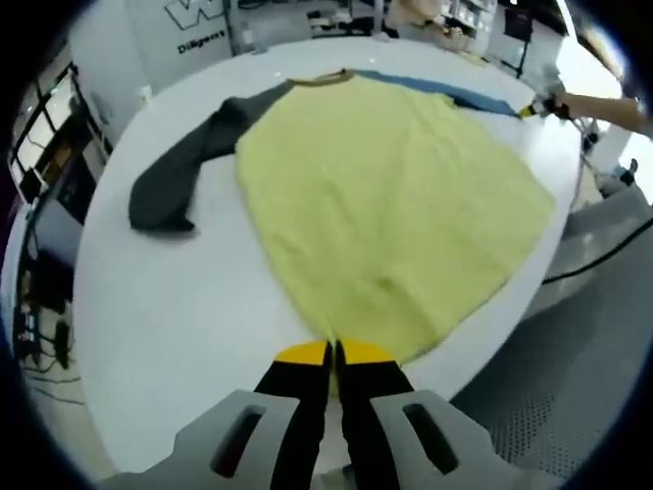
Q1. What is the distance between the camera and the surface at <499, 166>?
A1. About 197 mm

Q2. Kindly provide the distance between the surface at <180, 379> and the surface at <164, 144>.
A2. About 406 mm

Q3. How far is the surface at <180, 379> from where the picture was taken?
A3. About 116 mm

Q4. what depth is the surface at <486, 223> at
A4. About 161 mm

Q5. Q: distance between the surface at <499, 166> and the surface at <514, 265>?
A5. About 137 mm

